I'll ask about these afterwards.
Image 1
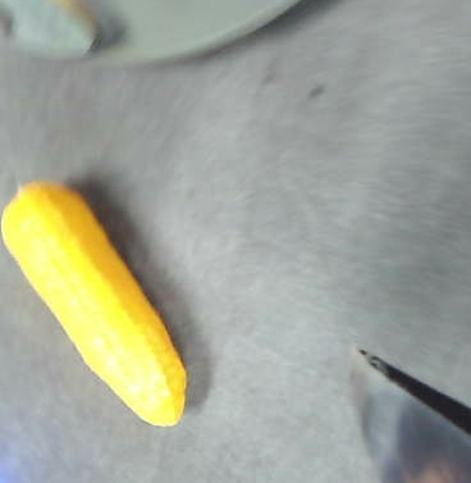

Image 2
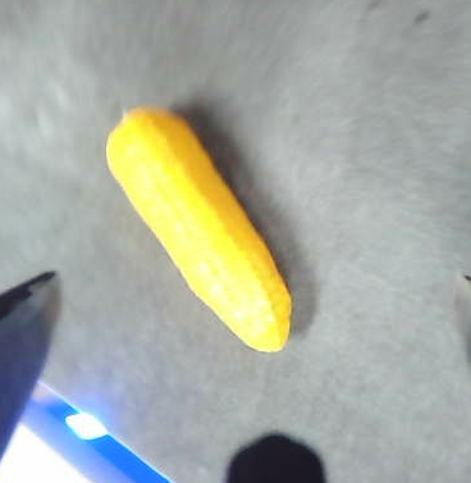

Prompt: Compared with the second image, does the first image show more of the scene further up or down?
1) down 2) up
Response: 2

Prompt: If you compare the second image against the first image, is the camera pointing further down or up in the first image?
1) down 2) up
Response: 2

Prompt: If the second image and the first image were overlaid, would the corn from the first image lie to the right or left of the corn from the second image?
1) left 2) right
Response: 1

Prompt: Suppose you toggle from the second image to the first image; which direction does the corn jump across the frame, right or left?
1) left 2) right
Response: 1

